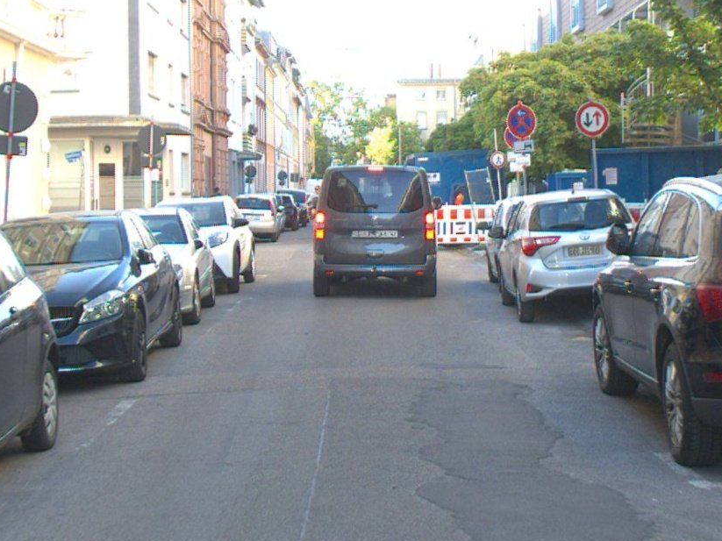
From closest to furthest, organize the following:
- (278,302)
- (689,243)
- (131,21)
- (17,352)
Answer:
(17,352) → (689,243) → (278,302) → (131,21)

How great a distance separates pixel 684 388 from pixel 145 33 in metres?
36.5

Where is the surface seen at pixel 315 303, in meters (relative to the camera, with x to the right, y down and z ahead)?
(-0.64, 0.44, 19.84)

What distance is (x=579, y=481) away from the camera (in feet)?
25.7

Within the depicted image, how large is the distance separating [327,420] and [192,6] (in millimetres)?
46083

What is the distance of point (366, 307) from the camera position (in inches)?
756

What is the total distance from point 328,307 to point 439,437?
10.1 metres

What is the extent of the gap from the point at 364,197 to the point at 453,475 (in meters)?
12.6

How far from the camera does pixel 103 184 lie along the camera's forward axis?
142 feet

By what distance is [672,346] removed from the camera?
29.5ft

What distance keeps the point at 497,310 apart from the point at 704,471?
34.2ft

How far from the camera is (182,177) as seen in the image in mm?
53813

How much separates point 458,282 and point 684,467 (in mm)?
16009

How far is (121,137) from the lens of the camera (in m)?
43.5

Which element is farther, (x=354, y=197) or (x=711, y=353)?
(x=354, y=197)

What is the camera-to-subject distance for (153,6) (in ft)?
151

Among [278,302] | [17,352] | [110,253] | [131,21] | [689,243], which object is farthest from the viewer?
[131,21]

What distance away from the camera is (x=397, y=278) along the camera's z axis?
836 inches

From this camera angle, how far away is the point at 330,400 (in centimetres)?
1095

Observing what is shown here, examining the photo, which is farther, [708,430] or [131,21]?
[131,21]

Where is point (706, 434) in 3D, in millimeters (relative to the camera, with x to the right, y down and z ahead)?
(2005, 905, 8218)

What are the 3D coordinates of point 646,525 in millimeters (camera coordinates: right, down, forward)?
(1356, 1155, 6764)
